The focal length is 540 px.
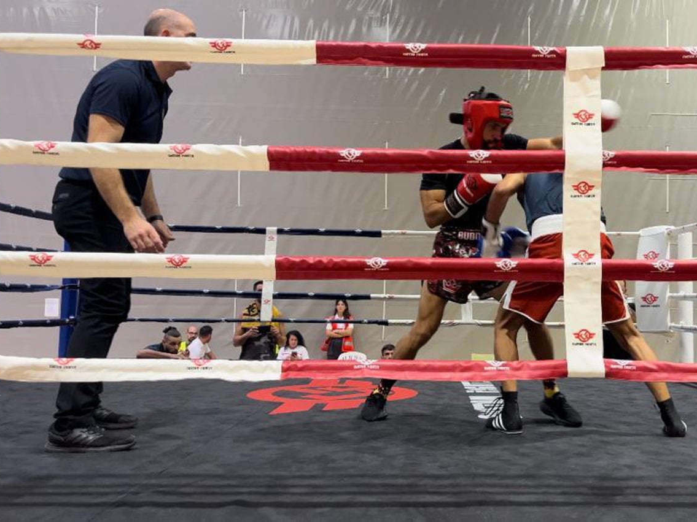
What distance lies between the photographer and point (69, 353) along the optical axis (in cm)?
152

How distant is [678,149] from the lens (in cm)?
522

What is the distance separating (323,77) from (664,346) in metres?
4.26

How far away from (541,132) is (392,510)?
504 cm

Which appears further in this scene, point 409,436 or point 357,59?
point 409,436

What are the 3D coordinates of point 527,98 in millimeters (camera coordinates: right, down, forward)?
(1801, -1640, 5408)

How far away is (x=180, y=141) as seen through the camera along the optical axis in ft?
17.8

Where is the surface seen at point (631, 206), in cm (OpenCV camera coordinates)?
(282, -55, 534)

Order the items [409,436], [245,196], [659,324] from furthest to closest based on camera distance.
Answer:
[245,196]
[659,324]
[409,436]

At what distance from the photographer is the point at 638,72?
17.7 ft

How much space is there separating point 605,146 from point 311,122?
2993mm

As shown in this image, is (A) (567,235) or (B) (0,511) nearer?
(B) (0,511)

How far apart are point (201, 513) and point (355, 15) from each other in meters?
5.40

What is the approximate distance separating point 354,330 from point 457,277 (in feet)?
13.5

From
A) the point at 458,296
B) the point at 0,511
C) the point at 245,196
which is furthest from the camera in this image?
the point at 245,196

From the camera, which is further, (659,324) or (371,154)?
(659,324)

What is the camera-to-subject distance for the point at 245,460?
138 cm

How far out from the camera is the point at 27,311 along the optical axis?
522 cm

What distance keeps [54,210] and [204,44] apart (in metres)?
0.72

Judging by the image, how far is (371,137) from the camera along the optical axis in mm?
5427

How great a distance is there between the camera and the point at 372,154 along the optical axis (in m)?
1.25

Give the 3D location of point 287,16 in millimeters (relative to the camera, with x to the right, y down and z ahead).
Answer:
(-621, -2506, 5520)

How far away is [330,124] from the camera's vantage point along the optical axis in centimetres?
542
